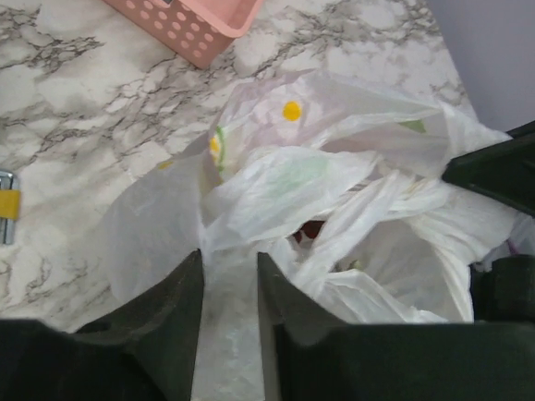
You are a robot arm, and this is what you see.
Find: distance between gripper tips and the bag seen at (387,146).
Around 122mm, I'd say.

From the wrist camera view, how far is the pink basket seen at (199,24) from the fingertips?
259mm away.

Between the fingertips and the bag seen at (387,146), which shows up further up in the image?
The bag seen at (387,146) is further up in the image.

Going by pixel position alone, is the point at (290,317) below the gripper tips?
Yes.

